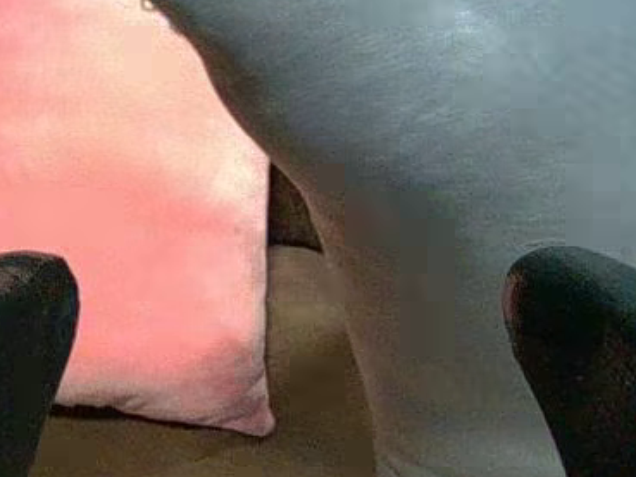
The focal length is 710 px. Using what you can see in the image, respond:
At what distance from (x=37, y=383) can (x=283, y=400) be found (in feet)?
1.600

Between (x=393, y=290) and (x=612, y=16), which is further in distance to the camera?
(x=393, y=290)

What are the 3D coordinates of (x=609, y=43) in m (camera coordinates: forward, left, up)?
(0.179, -0.070, 0.047)

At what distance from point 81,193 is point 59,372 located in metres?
0.407

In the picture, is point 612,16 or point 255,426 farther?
point 255,426

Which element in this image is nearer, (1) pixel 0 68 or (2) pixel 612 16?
(2) pixel 612 16

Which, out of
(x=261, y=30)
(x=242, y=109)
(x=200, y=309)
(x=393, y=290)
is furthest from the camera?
(x=200, y=309)

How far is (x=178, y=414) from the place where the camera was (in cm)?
50.2

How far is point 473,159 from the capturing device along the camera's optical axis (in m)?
0.190

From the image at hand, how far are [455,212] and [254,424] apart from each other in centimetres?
35.9

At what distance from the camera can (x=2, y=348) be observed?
73 millimetres

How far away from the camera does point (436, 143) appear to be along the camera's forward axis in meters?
0.186

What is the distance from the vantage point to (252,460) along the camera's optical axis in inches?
20.08

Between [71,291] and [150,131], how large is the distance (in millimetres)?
416

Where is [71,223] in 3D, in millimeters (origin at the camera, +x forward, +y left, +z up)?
(472, 170, 10)

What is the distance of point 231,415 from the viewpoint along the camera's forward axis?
51.2 centimetres

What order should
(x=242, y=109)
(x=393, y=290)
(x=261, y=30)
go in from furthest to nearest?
(x=393, y=290) > (x=242, y=109) > (x=261, y=30)

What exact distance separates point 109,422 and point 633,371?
0.487 metres

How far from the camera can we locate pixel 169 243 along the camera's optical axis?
48.9 cm

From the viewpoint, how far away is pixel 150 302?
47.9 cm

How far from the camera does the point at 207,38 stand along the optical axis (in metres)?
0.168

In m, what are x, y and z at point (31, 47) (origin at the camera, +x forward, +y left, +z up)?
(0.500, 0.212, 0.142)
